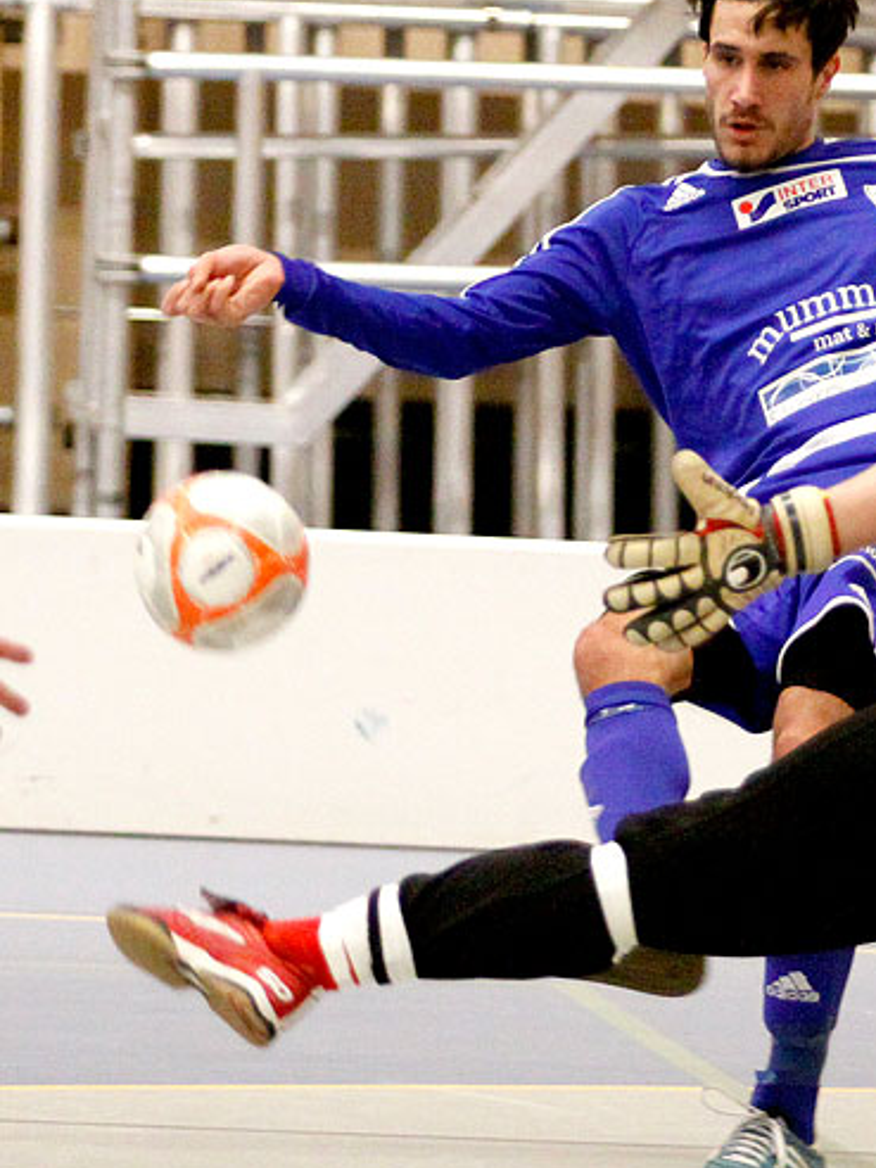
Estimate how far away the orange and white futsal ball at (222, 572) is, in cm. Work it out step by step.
Edges: (222, 470), (222, 652)
True size ~ 27.0 cm
Apparent size = 652 - 470 = 182 px
Focal length ~ 5140 px
Distance = focal length * true size / apparent size = 5140 * 27.0 / 182 = 762.5 cm
